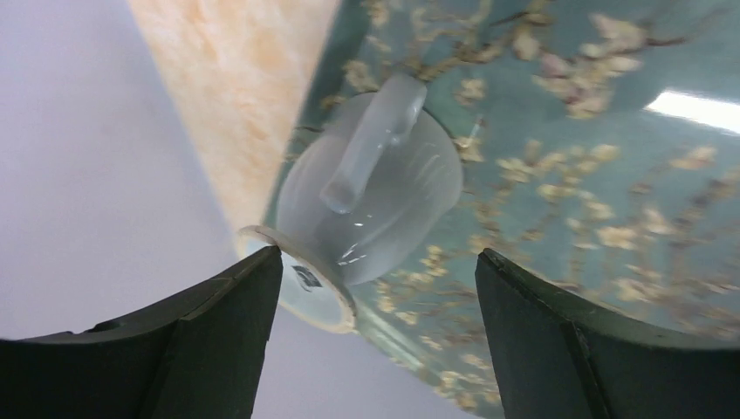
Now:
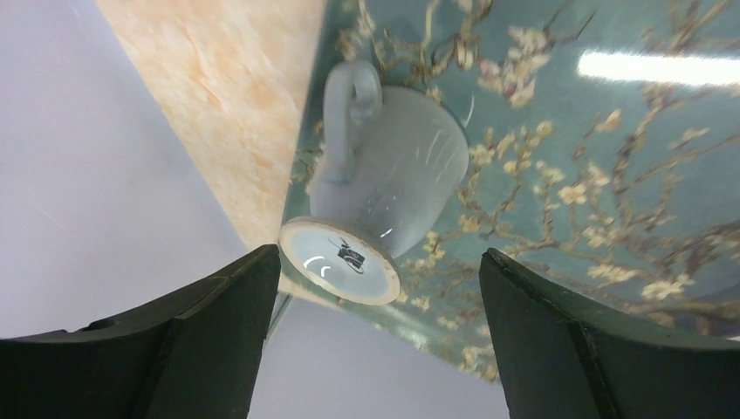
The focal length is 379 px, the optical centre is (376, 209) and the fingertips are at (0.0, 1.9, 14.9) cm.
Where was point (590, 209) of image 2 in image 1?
[633, 258]
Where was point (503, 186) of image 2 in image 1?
[533, 211]
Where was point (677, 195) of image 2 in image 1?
out of view
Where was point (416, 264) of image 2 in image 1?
[410, 277]
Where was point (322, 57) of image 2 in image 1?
[344, 15]
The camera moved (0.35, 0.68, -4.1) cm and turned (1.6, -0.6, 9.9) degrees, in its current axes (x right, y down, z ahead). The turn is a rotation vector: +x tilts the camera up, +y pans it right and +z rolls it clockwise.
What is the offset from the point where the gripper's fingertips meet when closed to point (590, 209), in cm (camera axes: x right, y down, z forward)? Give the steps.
Match in image 1: (633, 258)
Lens distortion: small
Without the rotation = (633, 258) rotated by (-1.6, 0.6, -9.9) degrees = (645, 223)
Shift in x = 645 - 590 = 55 px
Pixels from centre = 645 - 376 = 269 px
Depth = (focal length · move right - pixels from centre · move ahead) / shift = (379 · 0.35 - 269 · (-4.1)) / 55 = (132.65 - (-1102.9)) / 55 = 1235.55 / 55 = 22.5 cm
Right of the camera ≈ 12.9 cm
Down from the camera ≈ 0.0 cm
From the fingertips = (right, down, depth) - fingertips = (12.9, 0.0, 22.5) - (0.0, 1.9, 14.9) = (12.9, -1.9, 7.6) cm
Is that point where the fingertips would close? no
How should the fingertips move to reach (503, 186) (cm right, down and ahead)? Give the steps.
Match in image 1: (533, 211)
Lens distortion: small
Without the rotation = (533, 211) rotated by (-1.6, 0.6, -9.9) degrees = (536, 194)
Shift in x = 536 - 503 = 33 px
Pixels from centre = 536 - 376 = 160 px
Depth = (focal length · move right - pixels from centre · move ahead) / shift = (379 · 0.35 - 160 · (-4.1)) / 33 = (132.65 - (-656)) / 33 = 788.65 / 33 = 23.9 cm
Right of the camera = (x - centre x) · depth / focal length = (503 - 376) · 23.9 / 379 = 8.0 cm
Down from the camera = (y - centre y) · depth / focal length = (186 - 209) · 23.9 / 379 = -1.5 cm
From the fingertips = (right, down, depth) - fingertips = (8.0, -1.5, 23.9) - (0.0, 1.9, 14.9) = (8.0, -3.4, 9.0) cm
Is that point where the fingertips would close? no
